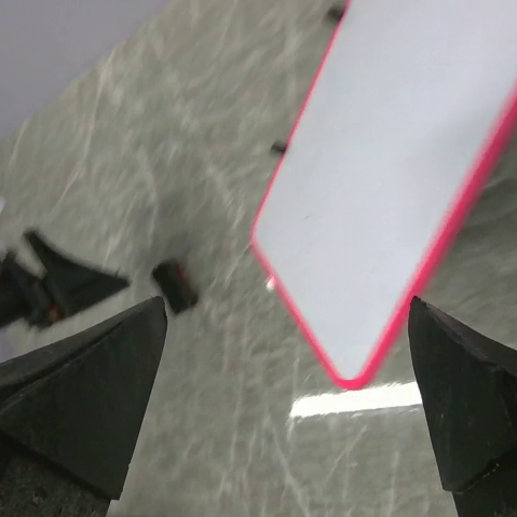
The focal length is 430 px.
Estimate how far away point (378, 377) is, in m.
0.44
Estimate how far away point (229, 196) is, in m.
0.54
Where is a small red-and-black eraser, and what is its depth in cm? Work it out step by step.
Position in the image: (169, 277)
Edges: (161, 262), (188, 308)
Span in the image = sqrt((188 - 161)^2 + (308 - 262)^2) = 53 px
Real span ≈ 7.1 cm
Distance = focal length * real span / span in the image = 430 * 7.1 / 53 = 57.6 cm
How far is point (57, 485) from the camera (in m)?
0.09
